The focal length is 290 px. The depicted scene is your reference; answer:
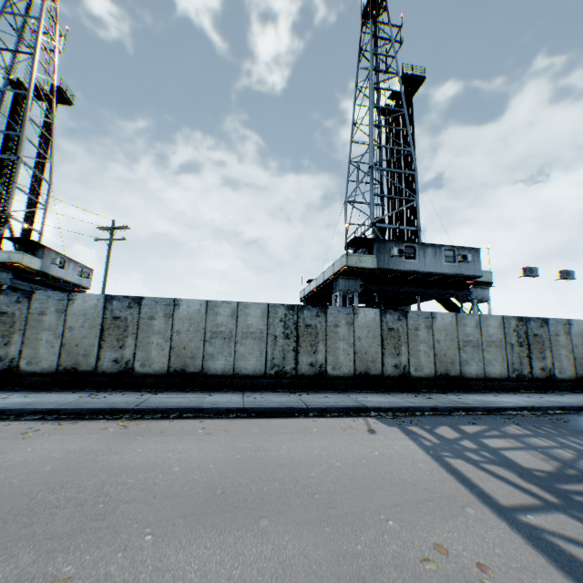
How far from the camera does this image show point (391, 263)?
1716 centimetres

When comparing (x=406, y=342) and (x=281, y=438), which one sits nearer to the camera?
(x=281, y=438)

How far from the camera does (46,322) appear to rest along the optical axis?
1048cm

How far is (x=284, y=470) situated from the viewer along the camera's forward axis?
15.4 ft

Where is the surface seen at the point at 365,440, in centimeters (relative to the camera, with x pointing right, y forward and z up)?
(161, 631, -323)

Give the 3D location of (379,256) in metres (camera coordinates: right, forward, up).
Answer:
(5.16, 17.11, 2.06)

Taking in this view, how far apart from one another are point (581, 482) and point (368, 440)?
3380 millimetres

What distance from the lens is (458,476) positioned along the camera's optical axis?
4645mm

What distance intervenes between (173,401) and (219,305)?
398 centimetres

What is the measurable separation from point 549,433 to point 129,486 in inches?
368

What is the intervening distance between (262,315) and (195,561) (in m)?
9.26

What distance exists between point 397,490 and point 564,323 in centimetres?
1558

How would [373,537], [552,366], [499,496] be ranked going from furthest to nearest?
[552,366]
[499,496]
[373,537]

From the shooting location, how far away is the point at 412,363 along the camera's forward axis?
1255cm

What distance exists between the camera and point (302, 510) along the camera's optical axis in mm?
3570

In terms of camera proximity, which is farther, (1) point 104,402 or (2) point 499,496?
(1) point 104,402

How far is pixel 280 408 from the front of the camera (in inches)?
333

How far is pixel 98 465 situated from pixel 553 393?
16.8 m

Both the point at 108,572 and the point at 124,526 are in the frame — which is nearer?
the point at 108,572

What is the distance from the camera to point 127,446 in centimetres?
551

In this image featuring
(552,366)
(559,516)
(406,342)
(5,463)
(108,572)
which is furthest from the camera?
(552,366)

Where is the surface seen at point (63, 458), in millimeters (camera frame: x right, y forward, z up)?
(-3825, 4887, -2802)

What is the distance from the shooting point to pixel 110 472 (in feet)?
14.6
